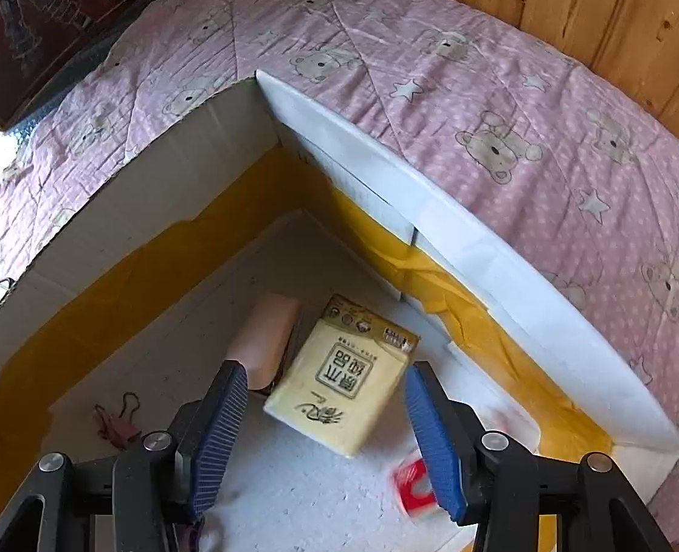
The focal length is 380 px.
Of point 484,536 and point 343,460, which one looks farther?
point 343,460

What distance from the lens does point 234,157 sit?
0.17 m

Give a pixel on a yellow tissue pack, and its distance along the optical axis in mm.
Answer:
[341,383], 178 mm

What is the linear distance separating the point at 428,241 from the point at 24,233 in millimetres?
437

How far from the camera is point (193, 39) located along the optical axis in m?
0.35

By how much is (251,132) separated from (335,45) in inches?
8.92

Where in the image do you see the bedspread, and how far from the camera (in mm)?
(447, 61), 292 mm

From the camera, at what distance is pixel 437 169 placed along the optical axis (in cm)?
26.3

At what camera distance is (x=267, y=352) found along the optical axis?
0.19 m

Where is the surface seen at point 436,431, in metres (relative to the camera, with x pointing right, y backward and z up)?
(0.023, -0.082, -0.037)

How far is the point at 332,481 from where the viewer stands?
7.47 inches

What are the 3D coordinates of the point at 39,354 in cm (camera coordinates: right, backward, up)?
(-15.3, -14.4, -4.1)

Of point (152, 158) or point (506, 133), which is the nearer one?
point (152, 158)

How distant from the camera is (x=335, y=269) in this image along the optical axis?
0.782 ft

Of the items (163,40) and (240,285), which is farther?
(163,40)

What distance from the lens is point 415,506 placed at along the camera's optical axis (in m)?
0.17

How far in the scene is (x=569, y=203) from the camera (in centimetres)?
23.8

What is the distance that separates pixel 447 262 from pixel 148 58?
44.1cm

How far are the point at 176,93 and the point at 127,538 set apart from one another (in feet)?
1.35
